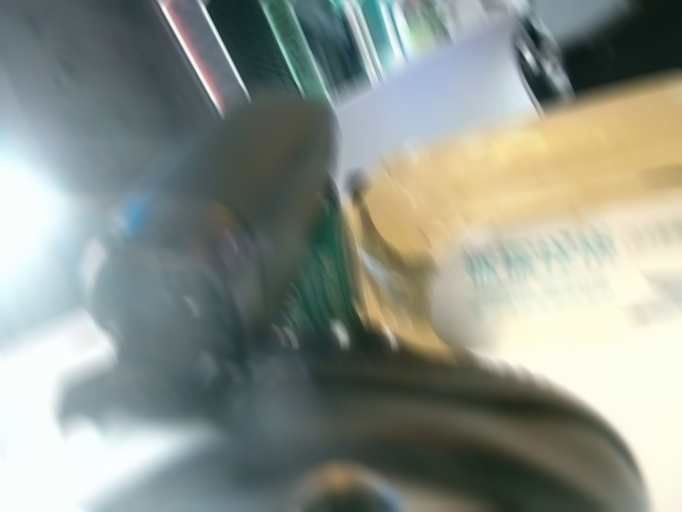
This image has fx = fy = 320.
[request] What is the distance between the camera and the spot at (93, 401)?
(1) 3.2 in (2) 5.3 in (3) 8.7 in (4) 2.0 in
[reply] 4
